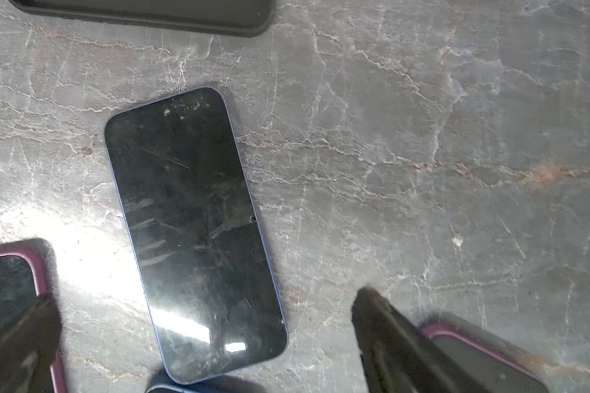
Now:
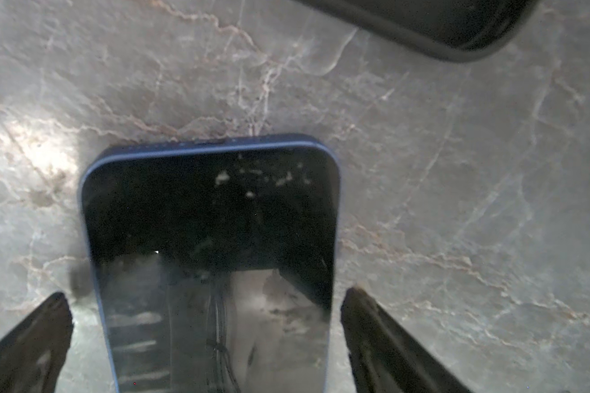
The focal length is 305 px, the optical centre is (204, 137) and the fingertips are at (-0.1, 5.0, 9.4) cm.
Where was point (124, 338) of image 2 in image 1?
[135, 219]
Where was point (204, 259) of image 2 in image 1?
[169, 158]
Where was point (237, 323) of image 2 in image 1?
[196, 197]
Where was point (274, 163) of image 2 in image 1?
[189, 99]
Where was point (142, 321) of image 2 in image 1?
[143, 205]
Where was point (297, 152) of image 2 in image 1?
[198, 90]
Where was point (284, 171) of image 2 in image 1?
[195, 102]
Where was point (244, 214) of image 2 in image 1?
[182, 128]
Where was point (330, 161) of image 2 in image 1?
[217, 93]
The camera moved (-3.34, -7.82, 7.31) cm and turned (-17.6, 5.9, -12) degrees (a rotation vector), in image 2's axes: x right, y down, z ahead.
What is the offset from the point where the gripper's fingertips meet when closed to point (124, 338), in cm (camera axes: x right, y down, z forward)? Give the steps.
In image 1: (135, 219)
Lens distortion: small
Without the rotation = (135, 219) rotated by (17.6, -5.9, 12) degrees = (97, 106)
Disparity in y = 106 - 338 = -232 px
Pixels from centre = 106 - 137 = -31 px
Depth = (focal length * move down - pixels from centre * move ahead) / disparity = (305 * (-7.82) - (-31) * 7.31) / (-232) = (-2385.1 - (-226.61)) / (-232) = -2158.49 / (-232) = 9.3 cm
Right of the camera ≈ -2.5 cm
Down from the camera ≈ 5.8 cm
Offset = (right, down, depth) - fingertips = (-2.5, 5.8, 9.3) - (-0.1, 5.0, 9.4) = (-2.4, 0.8, -0.1) cm
Would closing now pinch that exact spot? maybe
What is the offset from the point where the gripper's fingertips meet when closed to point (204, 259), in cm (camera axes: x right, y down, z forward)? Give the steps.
In image 1: (169, 158)
Lens distortion: small
Without the rotation = (169, 158) rotated by (17.6, -5.9, 12) degrees = (141, 51)
Disparity in y = 51 - 259 = -208 px
Pixels from centre = 51 - 137 = -86 px
Depth = (focal length * move down - pixels from centre * move ahead) / disparity = (305 * (-7.82) - (-86) * 7.31) / (-208) = (-2385.1 - (-628.66)) / (-208) = -1756.44 / (-208) = 8.4 cm
Right of the camera ≈ 0.0 cm
Down from the camera ≈ 3.2 cm
Offset = (right, down, depth) - fingertips = (0.0, 3.2, 8.4) - (-0.1, 5.0, 9.4) = (0.1, -1.8, -1.0) cm
Would closing now pinch that exact spot? no
